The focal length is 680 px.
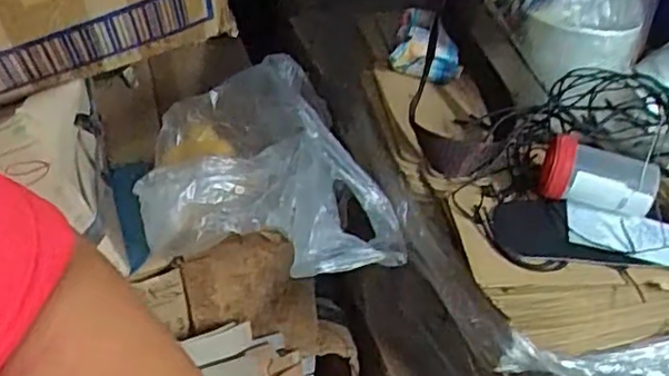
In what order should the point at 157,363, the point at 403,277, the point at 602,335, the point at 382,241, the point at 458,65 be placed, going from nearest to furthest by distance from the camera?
the point at 157,363
the point at 602,335
the point at 382,241
the point at 458,65
the point at 403,277

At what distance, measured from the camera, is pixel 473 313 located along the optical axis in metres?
0.429

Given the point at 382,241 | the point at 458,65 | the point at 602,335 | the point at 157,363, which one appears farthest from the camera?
the point at 458,65

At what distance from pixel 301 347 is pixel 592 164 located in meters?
0.321

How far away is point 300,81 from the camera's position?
51.8 cm

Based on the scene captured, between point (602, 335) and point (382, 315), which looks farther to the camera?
point (382, 315)

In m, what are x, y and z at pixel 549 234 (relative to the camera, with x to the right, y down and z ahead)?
(0.137, 0.029, 0.431)

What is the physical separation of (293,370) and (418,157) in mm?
263

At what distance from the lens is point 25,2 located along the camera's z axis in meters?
0.382

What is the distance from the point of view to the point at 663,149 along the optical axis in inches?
18.36

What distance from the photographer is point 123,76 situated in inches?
26.75

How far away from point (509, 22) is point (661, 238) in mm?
189

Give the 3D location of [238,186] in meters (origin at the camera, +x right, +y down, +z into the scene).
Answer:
(-0.069, -0.001, 0.485)

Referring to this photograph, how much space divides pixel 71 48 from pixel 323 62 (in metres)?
0.276

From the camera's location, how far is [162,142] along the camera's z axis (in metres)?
0.564

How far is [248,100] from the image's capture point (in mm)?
501

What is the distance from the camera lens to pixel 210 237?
0.471 metres

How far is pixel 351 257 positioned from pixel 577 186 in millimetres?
157

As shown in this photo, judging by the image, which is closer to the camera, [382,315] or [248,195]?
[248,195]

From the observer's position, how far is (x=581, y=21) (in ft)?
1.572

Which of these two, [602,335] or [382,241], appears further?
[382,241]

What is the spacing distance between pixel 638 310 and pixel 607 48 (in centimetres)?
18.3

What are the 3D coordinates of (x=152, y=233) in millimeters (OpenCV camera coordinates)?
(-132, 33, 489)
